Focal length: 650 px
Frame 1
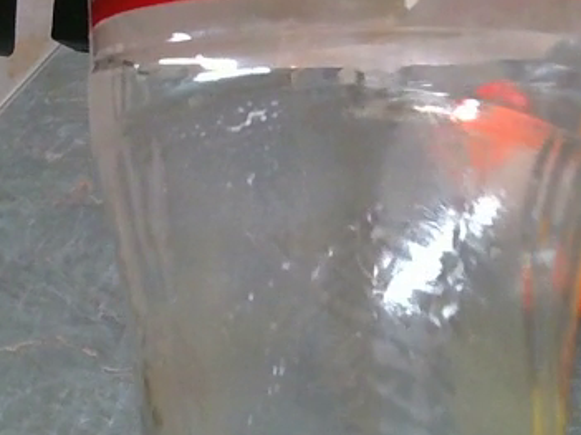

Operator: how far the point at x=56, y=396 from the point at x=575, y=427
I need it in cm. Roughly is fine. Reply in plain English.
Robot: I'd say 29 cm.
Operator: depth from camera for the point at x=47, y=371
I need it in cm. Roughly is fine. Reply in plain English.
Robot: Close to 41 cm.
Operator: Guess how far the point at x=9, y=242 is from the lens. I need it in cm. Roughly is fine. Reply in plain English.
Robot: Looks like 50 cm.
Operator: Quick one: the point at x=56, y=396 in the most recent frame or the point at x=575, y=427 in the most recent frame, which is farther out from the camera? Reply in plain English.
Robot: It would be the point at x=56, y=396 in the most recent frame.
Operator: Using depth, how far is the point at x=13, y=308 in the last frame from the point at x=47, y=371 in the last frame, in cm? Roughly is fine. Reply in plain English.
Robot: Roughly 7 cm.
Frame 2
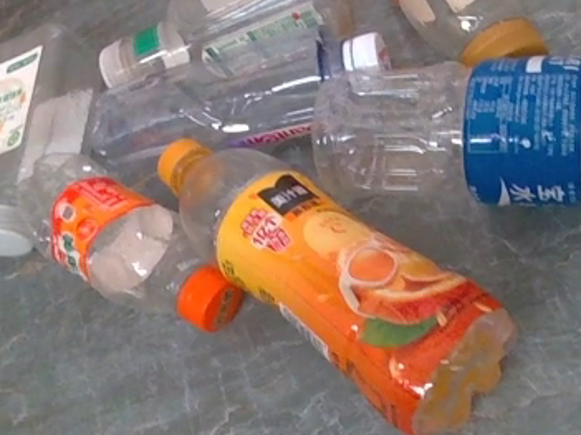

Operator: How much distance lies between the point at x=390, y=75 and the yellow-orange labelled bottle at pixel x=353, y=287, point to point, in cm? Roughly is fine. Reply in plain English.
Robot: Roughly 10 cm.
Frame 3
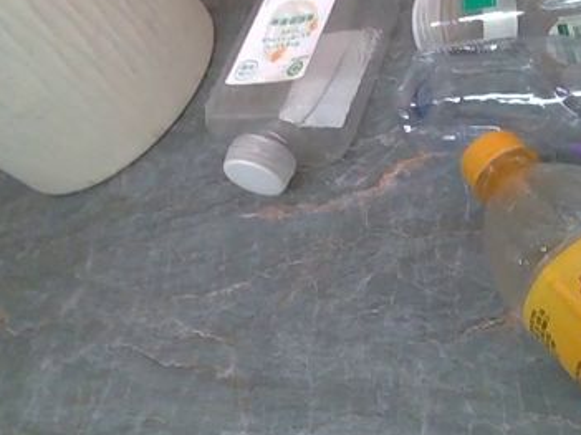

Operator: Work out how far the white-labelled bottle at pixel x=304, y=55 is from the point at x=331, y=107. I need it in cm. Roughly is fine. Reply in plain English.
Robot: Best guess: 4 cm.
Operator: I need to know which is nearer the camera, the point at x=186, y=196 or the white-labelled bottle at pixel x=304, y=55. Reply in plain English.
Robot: Should be the white-labelled bottle at pixel x=304, y=55.
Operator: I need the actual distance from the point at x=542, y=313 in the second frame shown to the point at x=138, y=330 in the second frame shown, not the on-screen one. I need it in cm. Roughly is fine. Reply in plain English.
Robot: The distance is about 22 cm.
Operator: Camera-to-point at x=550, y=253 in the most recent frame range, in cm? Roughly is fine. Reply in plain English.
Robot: 23 cm.
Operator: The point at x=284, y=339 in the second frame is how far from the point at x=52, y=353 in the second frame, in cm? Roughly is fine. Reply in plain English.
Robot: ~16 cm
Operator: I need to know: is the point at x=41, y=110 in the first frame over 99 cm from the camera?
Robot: no
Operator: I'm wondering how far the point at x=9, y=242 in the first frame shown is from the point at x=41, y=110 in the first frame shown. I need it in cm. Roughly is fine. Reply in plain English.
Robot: It's about 15 cm.
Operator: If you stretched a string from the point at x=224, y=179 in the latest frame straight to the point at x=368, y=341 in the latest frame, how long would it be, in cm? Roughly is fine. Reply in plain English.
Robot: The distance is about 17 cm.
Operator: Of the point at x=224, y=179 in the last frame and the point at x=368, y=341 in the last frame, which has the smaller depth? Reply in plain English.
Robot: The point at x=368, y=341 in the last frame.
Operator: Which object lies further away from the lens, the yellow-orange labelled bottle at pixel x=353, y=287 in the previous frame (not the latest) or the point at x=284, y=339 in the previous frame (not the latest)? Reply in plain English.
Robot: The point at x=284, y=339 in the previous frame (not the latest) lies farther out.
